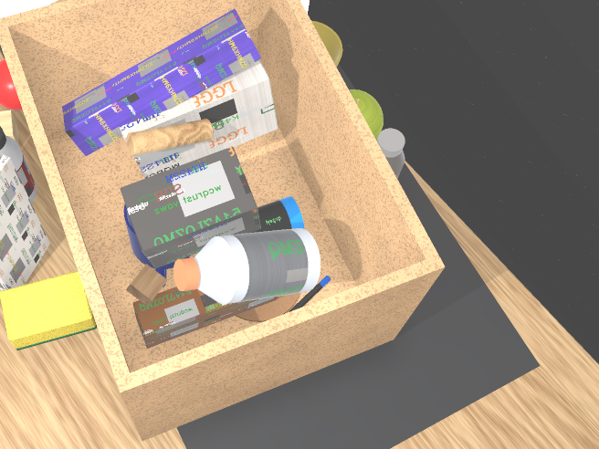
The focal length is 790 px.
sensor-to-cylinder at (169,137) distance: 77.4 centimeters
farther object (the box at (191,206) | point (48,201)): point (48,201)
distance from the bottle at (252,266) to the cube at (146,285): 11.4 centimeters
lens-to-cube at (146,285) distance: 77.0 centimeters
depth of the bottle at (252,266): 73.4 centimeters
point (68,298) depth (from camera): 84.4 centimeters
